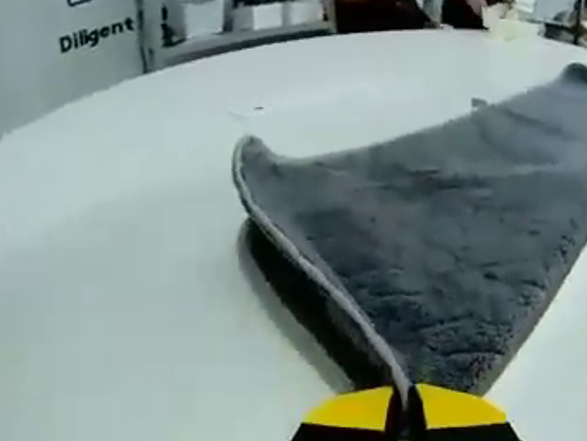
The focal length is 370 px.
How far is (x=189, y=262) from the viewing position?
0.21 metres

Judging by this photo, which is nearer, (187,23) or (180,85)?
(180,85)

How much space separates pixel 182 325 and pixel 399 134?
0.838 feet

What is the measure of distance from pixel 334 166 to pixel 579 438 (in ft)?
0.76

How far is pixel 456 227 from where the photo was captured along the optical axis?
19.4cm

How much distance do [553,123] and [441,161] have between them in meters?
0.19

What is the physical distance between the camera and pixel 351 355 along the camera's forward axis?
142 millimetres

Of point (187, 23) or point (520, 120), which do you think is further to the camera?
point (187, 23)

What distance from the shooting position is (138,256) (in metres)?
0.22

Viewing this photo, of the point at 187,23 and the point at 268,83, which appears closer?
the point at 268,83

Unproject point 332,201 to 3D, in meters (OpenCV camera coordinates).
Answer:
(0.024, -0.012, 0.229)

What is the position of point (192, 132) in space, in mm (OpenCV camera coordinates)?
(-118, -97, 397)

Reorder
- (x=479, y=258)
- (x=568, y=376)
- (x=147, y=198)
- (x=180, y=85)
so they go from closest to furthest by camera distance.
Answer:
(x=568, y=376) < (x=479, y=258) < (x=147, y=198) < (x=180, y=85)

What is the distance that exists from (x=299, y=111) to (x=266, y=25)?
2.02 m

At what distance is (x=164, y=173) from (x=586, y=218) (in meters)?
0.33

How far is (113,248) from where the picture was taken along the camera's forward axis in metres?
0.23

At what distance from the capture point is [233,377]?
0.14 metres

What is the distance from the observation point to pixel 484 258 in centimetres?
16.8

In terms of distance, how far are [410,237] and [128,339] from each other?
160 mm

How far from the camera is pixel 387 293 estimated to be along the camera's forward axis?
16.1cm

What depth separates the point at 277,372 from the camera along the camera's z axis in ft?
0.46

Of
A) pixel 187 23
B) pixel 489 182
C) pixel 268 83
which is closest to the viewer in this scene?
pixel 489 182

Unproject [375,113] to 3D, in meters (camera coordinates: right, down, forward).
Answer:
(0.085, -0.117, 0.381)
